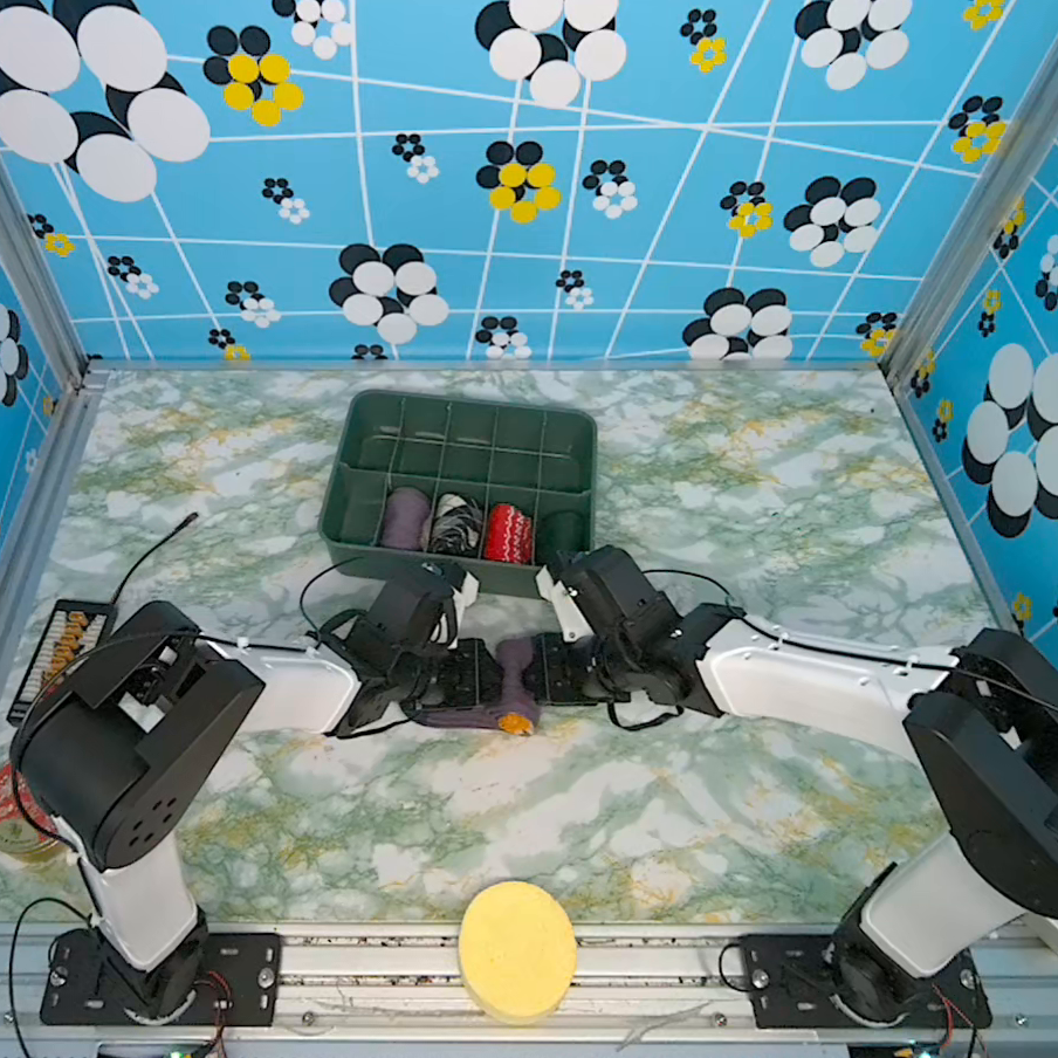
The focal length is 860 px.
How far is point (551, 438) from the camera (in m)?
1.062
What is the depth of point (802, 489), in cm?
109.3
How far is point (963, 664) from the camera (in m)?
0.501
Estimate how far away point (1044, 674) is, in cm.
48.6
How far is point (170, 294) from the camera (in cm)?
117.2
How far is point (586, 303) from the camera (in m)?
1.194
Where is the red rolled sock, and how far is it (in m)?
(510, 530), 0.984 m
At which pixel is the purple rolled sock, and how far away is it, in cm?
(407, 508), 99.8 cm
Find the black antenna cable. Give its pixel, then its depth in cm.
(190, 519), 106.4 cm
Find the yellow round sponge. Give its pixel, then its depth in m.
(519, 948), 0.737 m
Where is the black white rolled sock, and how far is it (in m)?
(457, 524), 0.978 m
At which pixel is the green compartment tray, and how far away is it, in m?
(502, 489), 1.008 m
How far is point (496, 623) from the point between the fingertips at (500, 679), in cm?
7.5
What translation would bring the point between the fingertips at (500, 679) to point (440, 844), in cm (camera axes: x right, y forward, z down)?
-6.5, -8.9, 13.4
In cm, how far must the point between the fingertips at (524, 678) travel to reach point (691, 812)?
20.3
